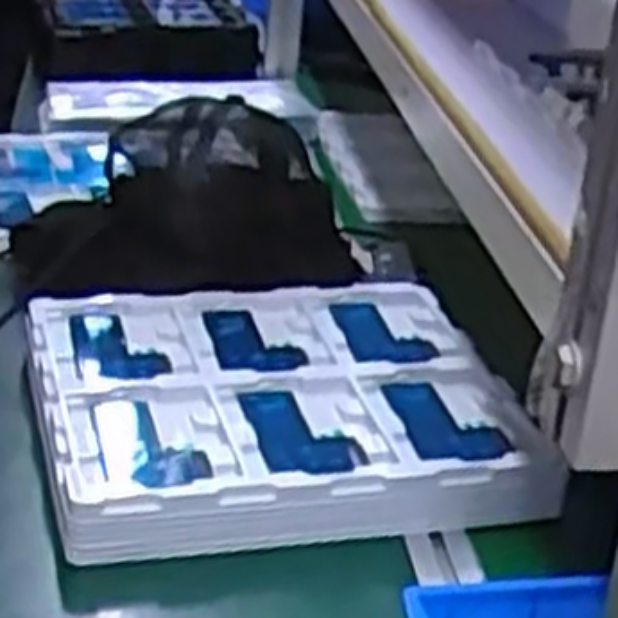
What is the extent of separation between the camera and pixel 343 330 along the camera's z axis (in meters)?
1.03

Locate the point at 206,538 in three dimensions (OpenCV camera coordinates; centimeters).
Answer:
(-6.1, 13.6, 79.9)

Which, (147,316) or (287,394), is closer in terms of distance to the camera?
(287,394)

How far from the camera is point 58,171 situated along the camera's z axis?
1336 millimetres

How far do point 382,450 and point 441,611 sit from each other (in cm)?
18.8

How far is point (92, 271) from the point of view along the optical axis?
3.373ft

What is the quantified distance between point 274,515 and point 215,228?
30.0 cm

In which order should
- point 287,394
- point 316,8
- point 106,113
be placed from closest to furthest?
point 287,394 < point 106,113 < point 316,8

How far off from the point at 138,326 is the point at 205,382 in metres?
0.13

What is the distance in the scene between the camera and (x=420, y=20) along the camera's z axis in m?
1.29

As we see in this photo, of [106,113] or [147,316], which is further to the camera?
[106,113]

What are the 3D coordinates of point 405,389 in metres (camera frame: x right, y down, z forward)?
(0.068, 0.057, 0.940)

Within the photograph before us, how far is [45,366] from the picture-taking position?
36.65 inches

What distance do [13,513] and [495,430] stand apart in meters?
0.32

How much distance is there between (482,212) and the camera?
1.35 meters

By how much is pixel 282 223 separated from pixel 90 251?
166 mm

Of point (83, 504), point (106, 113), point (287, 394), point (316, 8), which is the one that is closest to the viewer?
point (83, 504)

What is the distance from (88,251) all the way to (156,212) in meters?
0.06

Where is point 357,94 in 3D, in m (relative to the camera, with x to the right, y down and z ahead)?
(0.067, -0.297, 1.826)

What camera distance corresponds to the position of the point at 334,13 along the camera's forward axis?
162.5 cm

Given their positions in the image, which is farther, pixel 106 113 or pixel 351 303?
pixel 106 113

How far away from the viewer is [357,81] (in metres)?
1.80

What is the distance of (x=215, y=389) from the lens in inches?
35.97
